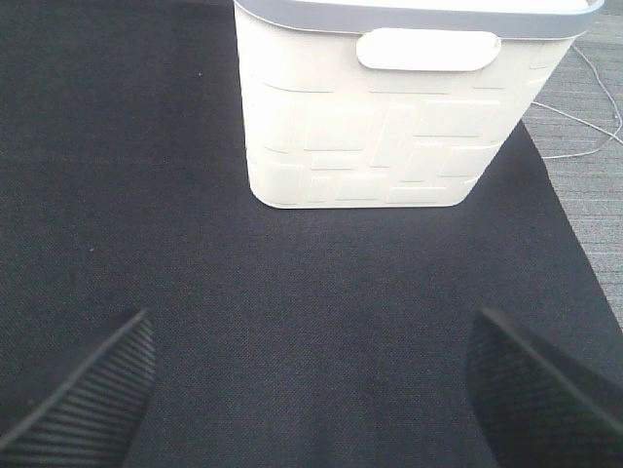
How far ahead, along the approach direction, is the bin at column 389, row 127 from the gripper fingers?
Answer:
10.2 inches
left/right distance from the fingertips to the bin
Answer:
2.5 inches right
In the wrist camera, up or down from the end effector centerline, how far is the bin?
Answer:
0.2 inches up
